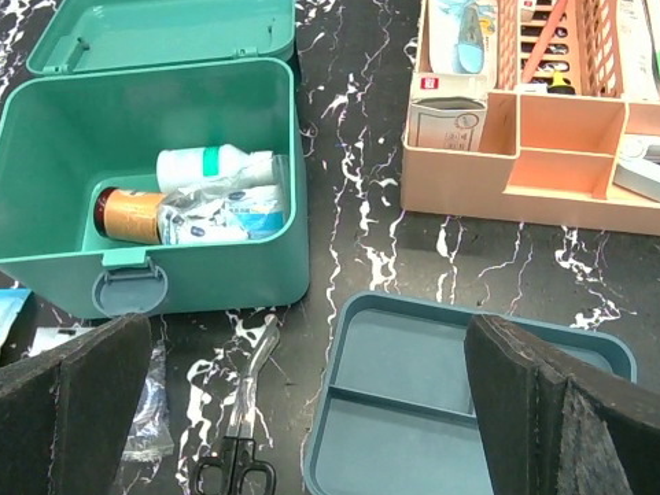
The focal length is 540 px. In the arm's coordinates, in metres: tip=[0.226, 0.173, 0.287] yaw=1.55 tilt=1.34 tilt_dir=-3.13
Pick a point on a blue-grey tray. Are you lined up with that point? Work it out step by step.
Blue-grey tray: pixel (394, 455)
Where the gripper would land if it went straight down: (360, 452)
Offset right in the picture: about 0.024 m
Offset up in the picture: about -0.004 m
Picture right, in the arm's axes = (cos(yaw), sin(yaw)) = (cos(1.55), sin(1.55)) = (0.021, 1.000)
Picture up, in the arm's axes = (-sin(yaw), cos(yaw)) = (-1.000, 0.021)
Move = offset right * picture right + offset up * picture up = 0.024 * (0.021, 1.000) + (-0.004) * (-1.000, 0.021) = (0.005, 0.024) m
New position = tip + move = (0.226, 0.173) + (0.005, 0.024) = (0.231, 0.197) m
Distance to move = sqrt(0.005^2 + 0.024^2) = 0.025 m
Lined up (within 0.02 m)? 0.025 >= 0.02, so no
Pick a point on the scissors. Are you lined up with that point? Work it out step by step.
Scissors: pixel (235, 460)
Where the gripper would land if it went straight down: (360, 452)
Offset right in the picture: about -0.092 m
Offset up in the picture: about -0.005 m
Picture right, in the arm's axes = (cos(yaw), sin(yaw)) = (cos(1.55), sin(1.55)) = (0.021, 1.000)
Picture up, in the arm's axes = (-sin(yaw), cos(yaw)) = (-1.000, 0.021)
Move = offset right * picture right + offset up * picture up = -0.092 * (0.021, 1.000) + (-0.005) * (-1.000, 0.021) = (0.003, -0.092) m
New position = tip + move = (0.226, 0.173) + (0.003, -0.092) = (0.229, 0.081) m
Distance to move = sqrt(0.003^2 + (-0.092)^2) = 0.092 m
Lined up (within 0.02 m)? 0.092 >= 0.02, so no
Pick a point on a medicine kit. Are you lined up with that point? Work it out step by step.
Medicine kit: pixel (150, 66)
Where the gripper would land if it went straight down: (360, 452)
Offset right in the picture: about -0.146 m
Offset up in the picture: about 0.267 m
Picture right, in the arm's axes = (cos(yaw), sin(yaw)) = (cos(1.55), sin(1.55)) = (0.021, 1.000)
Picture up, in the arm's axes = (-sin(yaw), cos(yaw)) = (-1.000, 0.021)
Move = offset right * picture right + offset up * picture up = -0.146 * (0.021, 1.000) + 0.267 * (-1.000, 0.021) = (-0.270, -0.140) m
New position = tip + move = (0.226, 0.173) + (-0.270, -0.140) = (-0.044, 0.033) m
Distance to move = sqrt((-0.270)^2 + (-0.140)^2) = 0.304 m
Lined up (within 0.02 m)? 0.304 >= 0.02, so no
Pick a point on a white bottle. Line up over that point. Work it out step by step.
White bottle: pixel (184, 167)
Where the gripper would land if it went straight down: (360, 452)
Offset right in the picture: about -0.140 m
Offset up in the picture: about 0.226 m
Picture right, in the arm's axes = (cos(yaw), sin(yaw)) = (cos(1.55), sin(1.55)) = (0.021, 1.000)
Picture up, in the arm's axes = (-sin(yaw), cos(yaw)) = (-1.000, 0.021)
Move = offset right * picture right + offset up * picture up = -0.140 * (0.021, 1.000) + 0.226 * (-1.000, 0.021) = (-0.229, -0.135) m
New position = tip + move = (0.226, 0.173) + (-0.229, -0.135) = (-0.003, 0.038) m
Distance to move = sqrt((-0.229)^2 + (-0.135)^2) = 0.266 m
Lined up to begin with (within 0.02 m)? 0.266 >= 0.02, so no
